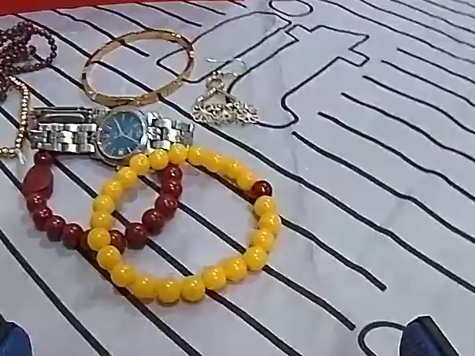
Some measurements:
Should a planner that only sees the right half of the picture be able to grasp the watch?
no
If the watch were nudged away from the picture's centre line, which way would it travel, right or left?
left
